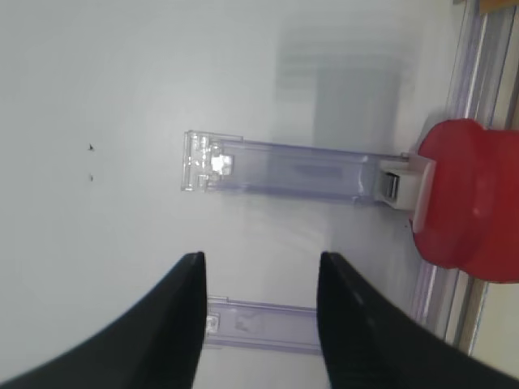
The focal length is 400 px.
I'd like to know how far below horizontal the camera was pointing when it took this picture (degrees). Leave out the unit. 76
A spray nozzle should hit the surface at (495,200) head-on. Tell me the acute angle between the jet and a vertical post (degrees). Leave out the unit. 5
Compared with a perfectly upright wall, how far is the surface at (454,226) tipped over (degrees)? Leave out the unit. 14
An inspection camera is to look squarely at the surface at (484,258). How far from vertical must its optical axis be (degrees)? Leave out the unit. 28
